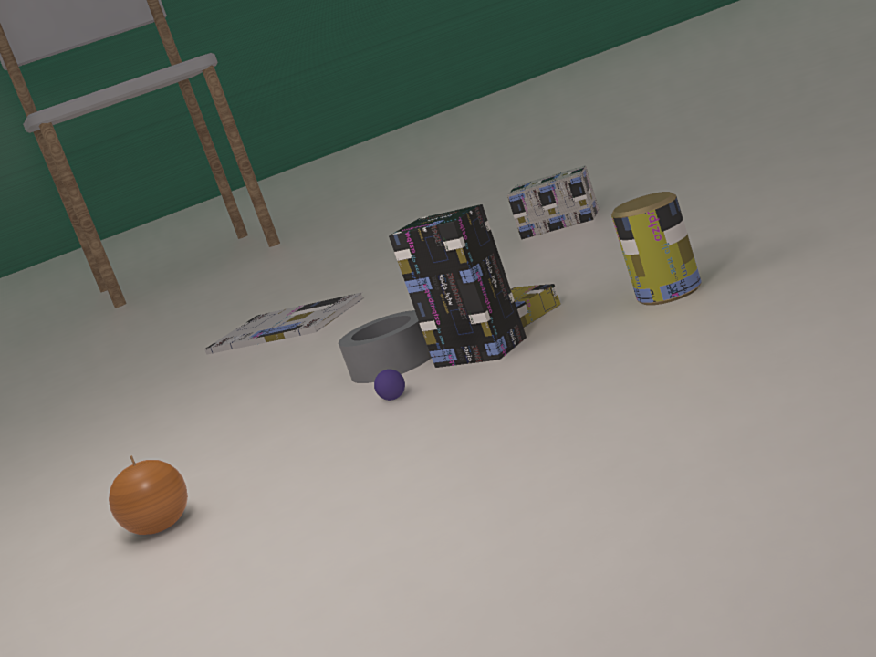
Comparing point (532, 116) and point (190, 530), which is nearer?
point (190, 530)

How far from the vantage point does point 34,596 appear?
1.107 meters

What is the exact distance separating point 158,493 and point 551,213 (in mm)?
946

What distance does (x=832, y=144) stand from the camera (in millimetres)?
1823

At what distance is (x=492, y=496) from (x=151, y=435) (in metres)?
0.683

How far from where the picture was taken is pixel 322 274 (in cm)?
223.4

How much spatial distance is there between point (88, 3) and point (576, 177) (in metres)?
1.655

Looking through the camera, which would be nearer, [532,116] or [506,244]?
[506,244]

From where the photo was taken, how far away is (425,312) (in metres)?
1.359

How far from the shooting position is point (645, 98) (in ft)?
10.323

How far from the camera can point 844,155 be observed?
5.660 ft

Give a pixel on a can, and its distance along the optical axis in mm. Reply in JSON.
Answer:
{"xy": [656, 248], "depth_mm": 1303}

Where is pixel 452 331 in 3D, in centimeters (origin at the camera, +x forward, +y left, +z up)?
(135.0, -1.6, -0.4)

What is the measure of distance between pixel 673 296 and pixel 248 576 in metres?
0.582

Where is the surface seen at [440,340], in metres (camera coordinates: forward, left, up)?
(1.364, -0.003, -0.014)

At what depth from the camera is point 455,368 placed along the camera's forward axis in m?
1.356

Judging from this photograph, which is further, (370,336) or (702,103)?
(702,103)

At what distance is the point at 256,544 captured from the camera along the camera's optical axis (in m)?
1.045
